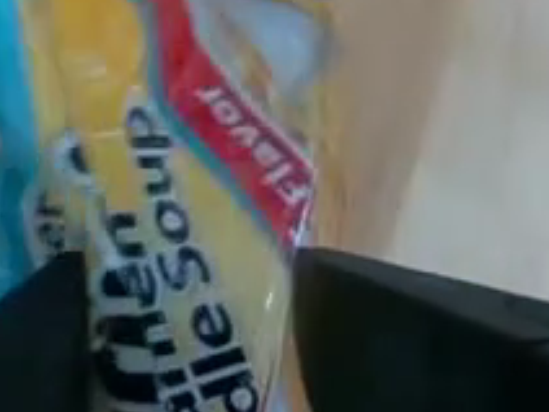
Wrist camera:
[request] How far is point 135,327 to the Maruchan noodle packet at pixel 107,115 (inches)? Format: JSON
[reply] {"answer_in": 1.0}
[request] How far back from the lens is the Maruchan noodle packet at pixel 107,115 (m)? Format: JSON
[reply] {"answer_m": 0.102}
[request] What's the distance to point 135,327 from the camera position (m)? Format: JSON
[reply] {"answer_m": 0.095}
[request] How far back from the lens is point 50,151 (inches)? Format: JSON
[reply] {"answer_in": 3.8}
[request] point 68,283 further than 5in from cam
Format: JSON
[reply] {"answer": false}
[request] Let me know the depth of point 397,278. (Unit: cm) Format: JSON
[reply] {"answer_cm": 9.3}
